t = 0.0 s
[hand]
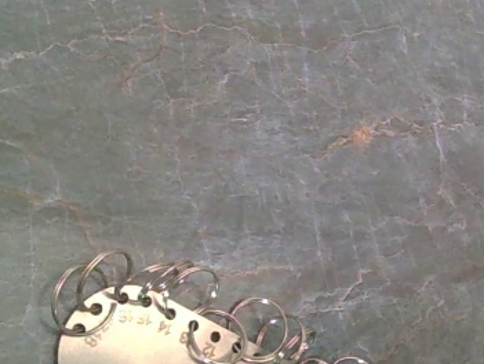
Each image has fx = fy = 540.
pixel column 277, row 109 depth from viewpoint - 25.5 centimetres.
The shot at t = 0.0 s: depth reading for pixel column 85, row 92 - 21.0 centimetres.
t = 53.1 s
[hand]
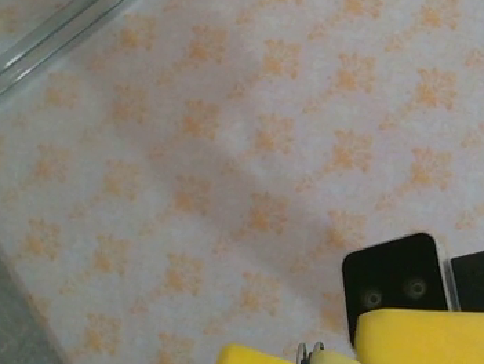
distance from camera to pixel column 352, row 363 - 8.7 centimetres.
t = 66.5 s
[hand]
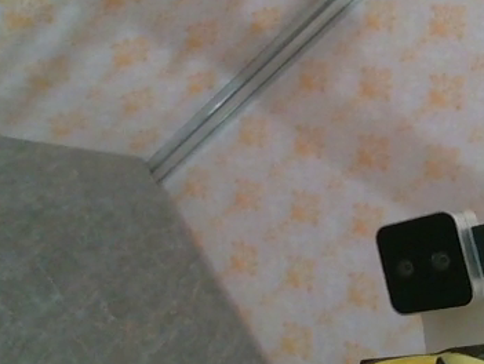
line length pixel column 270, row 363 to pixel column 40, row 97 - 46.6 centimetres.
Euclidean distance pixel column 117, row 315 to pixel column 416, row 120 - 43.7 centimetres.
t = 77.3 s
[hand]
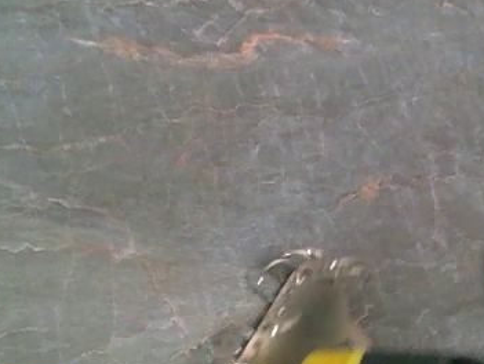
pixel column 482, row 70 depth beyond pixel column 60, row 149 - 19.7 centimetres.
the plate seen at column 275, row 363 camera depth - 26.6 centimetres.
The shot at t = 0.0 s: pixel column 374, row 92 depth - 29.3 centimetres.
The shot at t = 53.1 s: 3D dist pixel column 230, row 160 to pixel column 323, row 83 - 14.4 centimetres.
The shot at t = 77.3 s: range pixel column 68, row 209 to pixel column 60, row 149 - 2.7 centimetres.
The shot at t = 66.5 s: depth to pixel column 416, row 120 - 69.5 centimetres.
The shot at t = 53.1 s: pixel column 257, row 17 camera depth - 66.9 centimetres.
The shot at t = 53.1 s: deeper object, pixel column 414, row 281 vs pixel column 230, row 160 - Pixel column 230, row 160.
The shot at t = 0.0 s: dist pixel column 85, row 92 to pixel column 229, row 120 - 6.1 centimetres.
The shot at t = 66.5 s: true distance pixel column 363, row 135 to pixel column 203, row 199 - 27.2 centimetres.
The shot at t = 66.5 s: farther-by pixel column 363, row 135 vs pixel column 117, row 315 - 14.4 centimetres.
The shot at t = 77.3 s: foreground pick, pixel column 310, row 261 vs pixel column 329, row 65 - Pixel column 310, row 261.
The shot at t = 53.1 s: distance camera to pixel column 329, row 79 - 64.1 centimetres.
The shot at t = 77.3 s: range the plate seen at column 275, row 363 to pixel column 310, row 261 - 5.8 centimetres.
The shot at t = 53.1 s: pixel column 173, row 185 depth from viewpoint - 67.0 centimetres.
